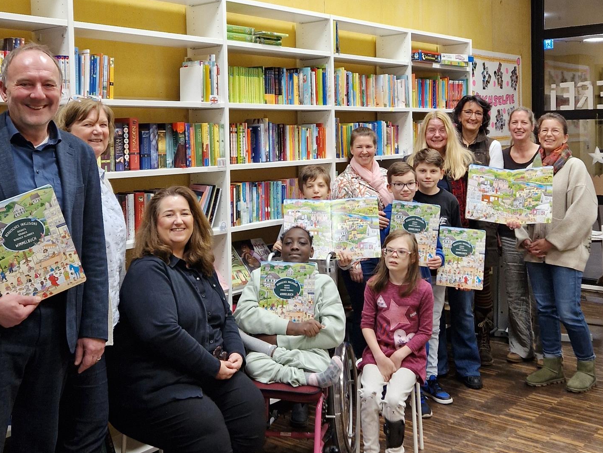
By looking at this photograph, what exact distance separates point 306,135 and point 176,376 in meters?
2.29

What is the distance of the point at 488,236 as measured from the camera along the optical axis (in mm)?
4889

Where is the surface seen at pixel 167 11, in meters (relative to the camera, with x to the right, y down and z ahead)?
(-0.77, -1.23, 4.03)

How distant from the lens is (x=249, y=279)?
153 inches

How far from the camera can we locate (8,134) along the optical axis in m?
2.18

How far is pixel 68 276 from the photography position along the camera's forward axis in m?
2.22

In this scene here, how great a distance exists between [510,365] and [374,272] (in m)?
1.57

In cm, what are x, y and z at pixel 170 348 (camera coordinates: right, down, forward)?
(-51, 48, 272)

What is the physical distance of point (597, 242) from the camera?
693 cm

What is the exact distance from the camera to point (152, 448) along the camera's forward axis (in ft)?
11.3

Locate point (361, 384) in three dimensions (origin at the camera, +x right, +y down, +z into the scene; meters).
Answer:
(0.29, 0.77, 3.40)

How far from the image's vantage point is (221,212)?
13.0ft

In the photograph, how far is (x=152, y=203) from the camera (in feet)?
9.68

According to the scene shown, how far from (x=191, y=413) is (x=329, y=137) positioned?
2.56m

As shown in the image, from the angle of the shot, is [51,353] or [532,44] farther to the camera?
[532,44]

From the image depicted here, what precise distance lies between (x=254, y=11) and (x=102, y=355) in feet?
8.50

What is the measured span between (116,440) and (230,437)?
93 centimetres

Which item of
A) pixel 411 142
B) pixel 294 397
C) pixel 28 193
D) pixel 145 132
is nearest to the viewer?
pixel 28 193

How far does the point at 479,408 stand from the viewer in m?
4.15

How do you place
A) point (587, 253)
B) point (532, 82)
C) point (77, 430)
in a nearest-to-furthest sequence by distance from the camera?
point (77, 430)
point (587, 253)
point (532, 82)

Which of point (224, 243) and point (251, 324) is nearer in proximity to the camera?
point (251, 324)

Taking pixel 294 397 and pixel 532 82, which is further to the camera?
pixel 532 82

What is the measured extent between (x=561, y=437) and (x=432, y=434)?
679mm
